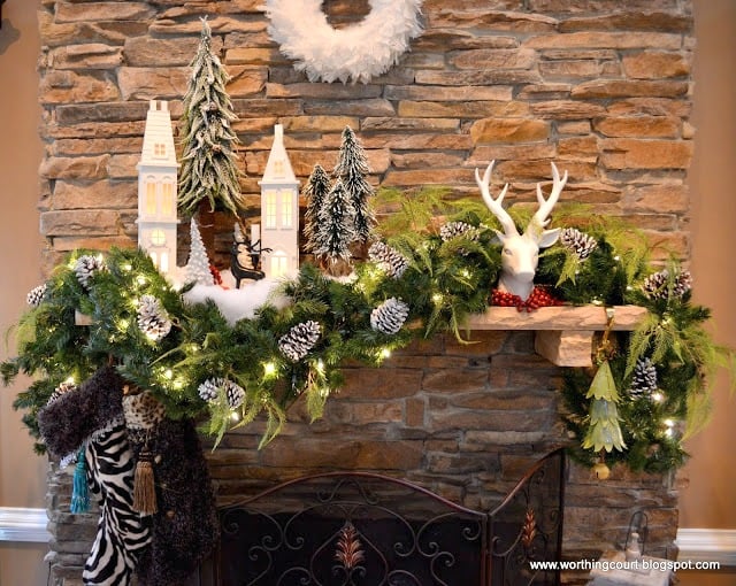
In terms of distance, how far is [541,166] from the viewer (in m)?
1.93

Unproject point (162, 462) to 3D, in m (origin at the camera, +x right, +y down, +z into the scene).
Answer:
(-0.56, 0.47, 1.61)

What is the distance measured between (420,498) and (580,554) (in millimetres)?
566

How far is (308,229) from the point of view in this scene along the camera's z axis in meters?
1.73

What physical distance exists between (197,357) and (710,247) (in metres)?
1.85

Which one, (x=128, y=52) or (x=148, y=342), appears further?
(x=128, y=52)

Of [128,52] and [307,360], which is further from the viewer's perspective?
[128,52]

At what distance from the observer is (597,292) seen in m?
1.63

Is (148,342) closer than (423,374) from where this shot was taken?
Yes

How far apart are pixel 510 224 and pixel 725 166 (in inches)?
43.1

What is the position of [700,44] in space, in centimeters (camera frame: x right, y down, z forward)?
(120, -90, 212)

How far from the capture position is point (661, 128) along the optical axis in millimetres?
1899

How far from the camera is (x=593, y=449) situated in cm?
178

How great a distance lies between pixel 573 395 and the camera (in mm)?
1867

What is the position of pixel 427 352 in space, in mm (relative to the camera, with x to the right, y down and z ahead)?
(199, 199, 1974)

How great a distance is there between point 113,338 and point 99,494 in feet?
1.70

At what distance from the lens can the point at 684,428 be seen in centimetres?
187

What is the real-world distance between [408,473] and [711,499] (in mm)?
1174

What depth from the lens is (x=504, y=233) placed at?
5.34 ft

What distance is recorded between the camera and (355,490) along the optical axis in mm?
1850

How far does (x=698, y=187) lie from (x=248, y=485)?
1917 mm
